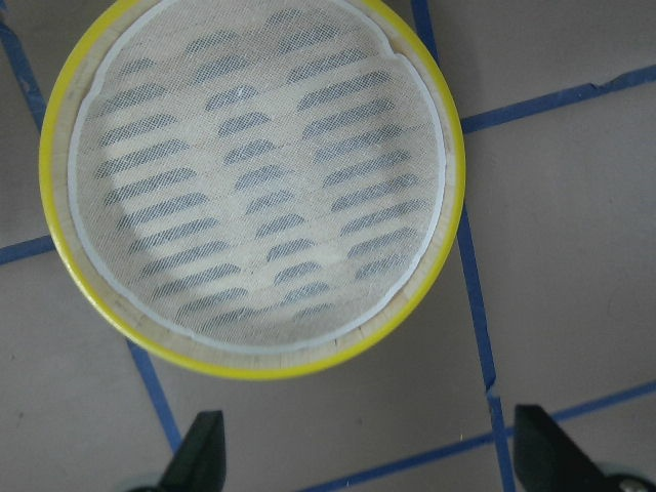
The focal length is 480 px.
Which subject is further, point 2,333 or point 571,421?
point 571,421

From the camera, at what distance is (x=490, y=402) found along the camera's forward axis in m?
0.368

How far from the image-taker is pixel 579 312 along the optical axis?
0.356 meters

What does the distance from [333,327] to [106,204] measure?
0.154 m

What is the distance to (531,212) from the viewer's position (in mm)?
332

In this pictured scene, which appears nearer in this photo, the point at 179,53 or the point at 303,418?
the point at 179,53

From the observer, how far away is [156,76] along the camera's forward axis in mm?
262

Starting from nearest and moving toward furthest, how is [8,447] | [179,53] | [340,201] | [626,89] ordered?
[179,53] → [340,201] → [626,89] → [8,447]

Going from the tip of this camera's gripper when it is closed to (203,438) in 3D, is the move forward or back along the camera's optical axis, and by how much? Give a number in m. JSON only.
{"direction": "back", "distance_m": 0.033}

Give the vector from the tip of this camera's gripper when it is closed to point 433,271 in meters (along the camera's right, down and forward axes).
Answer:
(0.048, -0.043, 0.118)

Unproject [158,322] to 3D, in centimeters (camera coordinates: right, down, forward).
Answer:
(-10.2, 4.5, 28.3)

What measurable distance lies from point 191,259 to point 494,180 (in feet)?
0.674

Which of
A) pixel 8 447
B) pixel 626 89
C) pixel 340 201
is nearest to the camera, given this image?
pixel 340 201

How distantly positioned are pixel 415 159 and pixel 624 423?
0.291m

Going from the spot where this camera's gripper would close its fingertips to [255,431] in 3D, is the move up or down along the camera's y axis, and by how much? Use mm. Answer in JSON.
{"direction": "down", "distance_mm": 80}

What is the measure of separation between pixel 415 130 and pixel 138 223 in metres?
0.172

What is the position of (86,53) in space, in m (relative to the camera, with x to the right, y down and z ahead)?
(-0.118, -0.094, 0.231)

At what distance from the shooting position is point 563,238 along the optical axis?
0.339 m

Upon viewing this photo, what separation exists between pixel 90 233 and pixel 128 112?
71mm

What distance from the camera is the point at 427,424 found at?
0.368 meters

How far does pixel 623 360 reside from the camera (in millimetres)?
371

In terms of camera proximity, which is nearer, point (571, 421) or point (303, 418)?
point (303, 418)

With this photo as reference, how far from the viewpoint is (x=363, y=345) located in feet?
0.940

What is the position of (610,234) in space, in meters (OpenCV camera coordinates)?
(0.201, -0.009, 0.342)

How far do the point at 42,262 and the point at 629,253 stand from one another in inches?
16.04

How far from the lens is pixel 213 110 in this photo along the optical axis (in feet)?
0.888

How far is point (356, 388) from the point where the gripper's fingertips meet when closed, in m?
0.199
